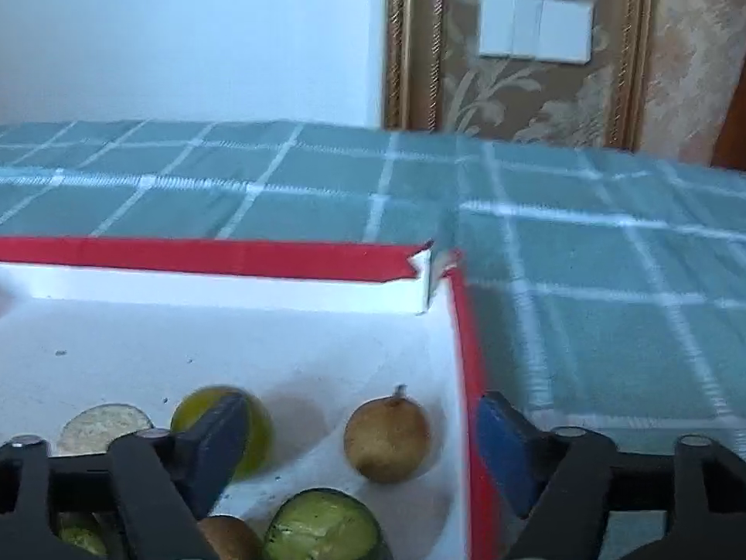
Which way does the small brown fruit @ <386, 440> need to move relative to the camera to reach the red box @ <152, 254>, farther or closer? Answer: Farther.
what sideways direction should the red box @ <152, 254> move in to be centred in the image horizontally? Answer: Right.
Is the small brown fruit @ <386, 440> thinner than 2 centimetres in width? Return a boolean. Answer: False
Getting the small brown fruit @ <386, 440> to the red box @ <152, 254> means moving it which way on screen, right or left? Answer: Left.
